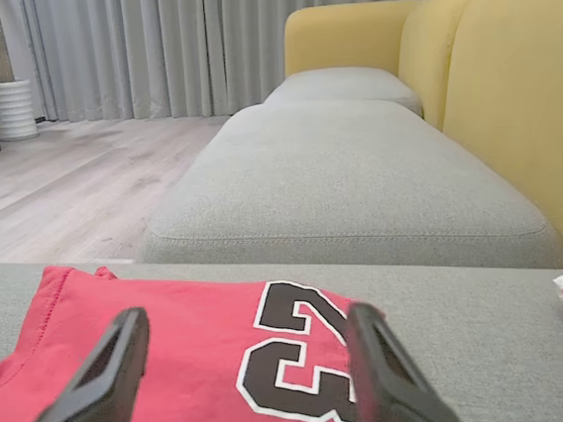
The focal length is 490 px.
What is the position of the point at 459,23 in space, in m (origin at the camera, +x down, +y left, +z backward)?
(-0.518, -0.493, -1.489)

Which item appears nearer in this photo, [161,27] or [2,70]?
[2,70]

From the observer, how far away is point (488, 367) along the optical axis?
0.282 meters

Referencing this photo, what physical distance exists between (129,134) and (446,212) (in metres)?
2.900

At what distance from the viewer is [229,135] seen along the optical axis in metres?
1.130

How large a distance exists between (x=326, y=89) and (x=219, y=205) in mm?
1360

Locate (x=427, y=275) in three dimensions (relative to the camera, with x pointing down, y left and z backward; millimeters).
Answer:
(55, -122, -419)

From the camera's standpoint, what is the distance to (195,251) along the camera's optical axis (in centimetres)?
61.1

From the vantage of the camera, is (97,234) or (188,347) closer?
(188,347)

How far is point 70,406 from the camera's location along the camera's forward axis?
0.248 feet

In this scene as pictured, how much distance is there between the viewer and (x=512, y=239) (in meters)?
0.611

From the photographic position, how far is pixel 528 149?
837mm

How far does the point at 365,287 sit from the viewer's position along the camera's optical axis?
39.1 centimetres

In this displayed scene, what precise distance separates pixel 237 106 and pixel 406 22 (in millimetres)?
1520

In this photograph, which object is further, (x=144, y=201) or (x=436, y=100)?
(x=144, y=201)

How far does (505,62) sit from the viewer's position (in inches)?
39.59

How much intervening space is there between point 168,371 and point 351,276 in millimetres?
230

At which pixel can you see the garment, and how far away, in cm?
(199, 400), 20.5 cm
